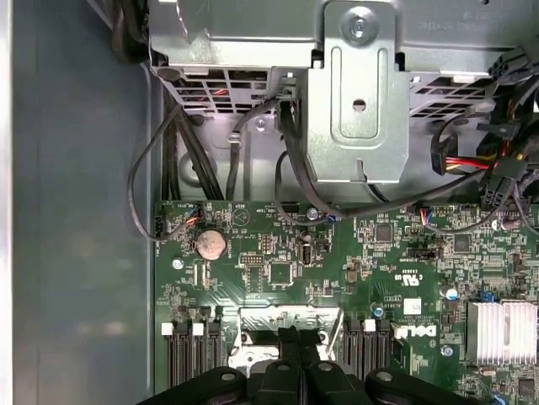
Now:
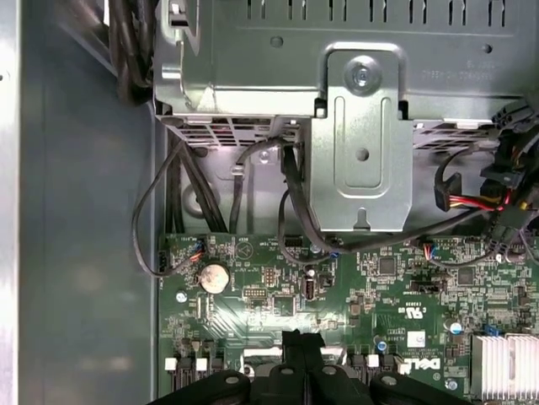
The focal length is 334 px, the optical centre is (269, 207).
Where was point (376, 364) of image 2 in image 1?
[373, 329]
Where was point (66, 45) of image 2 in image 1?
out of view
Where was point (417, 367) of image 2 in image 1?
[413, 334]
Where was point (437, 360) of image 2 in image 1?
[433, 327]
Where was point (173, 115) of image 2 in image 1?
[169, 65]
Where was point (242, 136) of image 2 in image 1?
[239, 98]
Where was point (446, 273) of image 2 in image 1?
[443, 241]
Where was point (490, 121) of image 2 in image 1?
[487, 74]
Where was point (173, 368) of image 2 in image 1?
[170, 333]
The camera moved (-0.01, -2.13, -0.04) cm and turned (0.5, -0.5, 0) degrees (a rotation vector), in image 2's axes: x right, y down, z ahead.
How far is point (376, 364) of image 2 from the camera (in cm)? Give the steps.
Match in image 1: (373, 329)
Lens distortion: small
Corrected for the turn = (373, 329) rotated by (-0.5, 0.5, 0) degrees = (377, 333)
Shift in y = 333 - 364 = -31 px
Pixels from centre = 333 - 207 = 126 px
Depth = (focal length * move down - pixels from centre * move ahead) / shift = (334 * (-2.13) - 126 * (-0.04)) / (-31) = (-711.42 - (-5.04)) / (-31) = -706.38 / (-31) = 22.8 cm
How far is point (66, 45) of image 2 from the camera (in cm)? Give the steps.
Match in image 1: out of view, so can't triangulate
Depth ~ 12.4 cm
